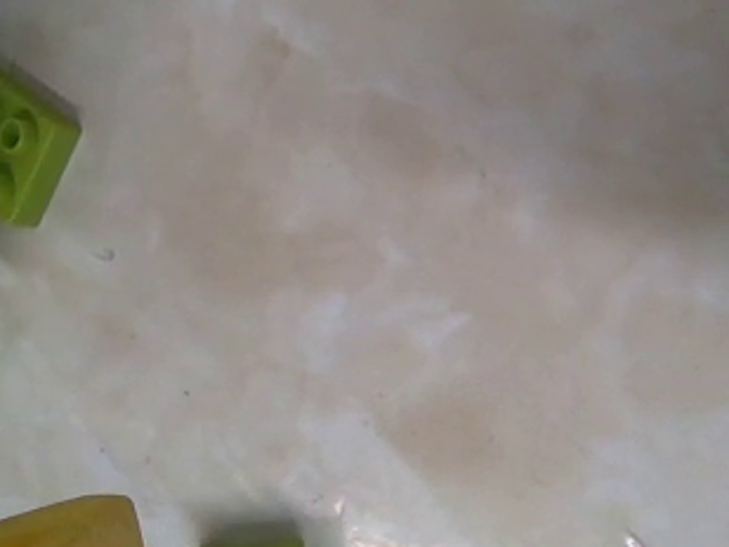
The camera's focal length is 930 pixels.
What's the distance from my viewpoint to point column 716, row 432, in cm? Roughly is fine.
The camera is 18 centimetres from point column 716, row 432.
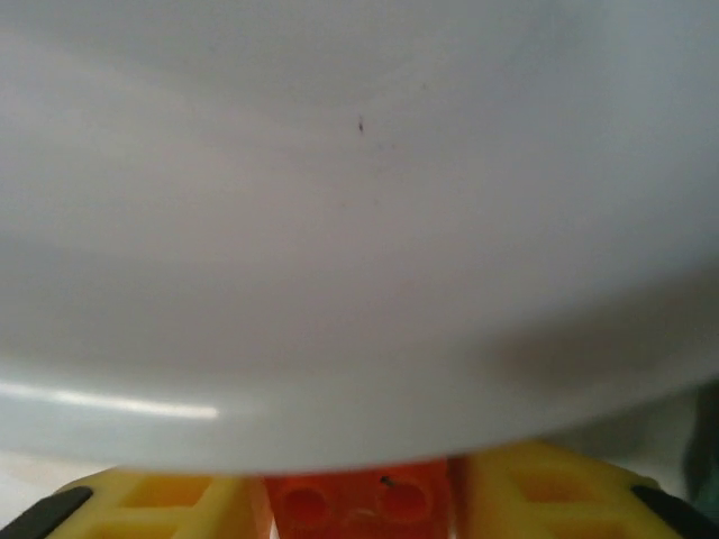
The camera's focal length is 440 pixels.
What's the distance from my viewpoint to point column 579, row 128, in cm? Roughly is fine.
The camera is 8 centimetres from point column 579, row 128.
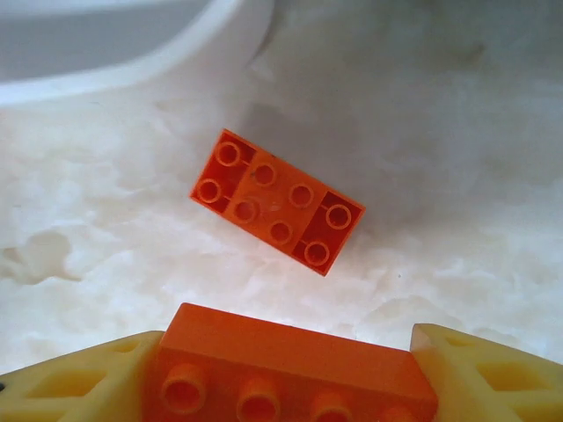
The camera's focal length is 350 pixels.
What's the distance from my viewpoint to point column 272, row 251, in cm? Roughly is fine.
The camera is 16 centimetres from point column 272, row 251.
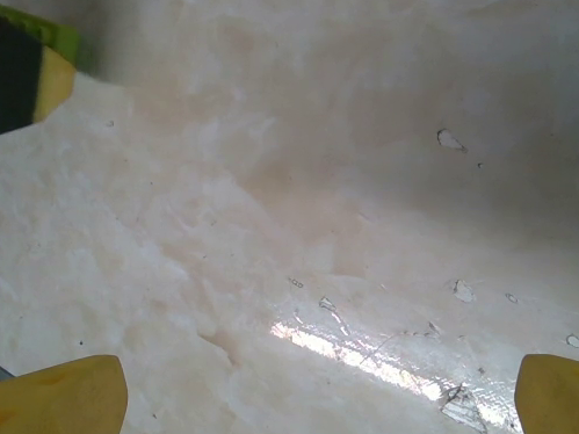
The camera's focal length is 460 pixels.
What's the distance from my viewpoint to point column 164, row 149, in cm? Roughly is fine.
The camera is 23 centimetres from point column 164, row 149.
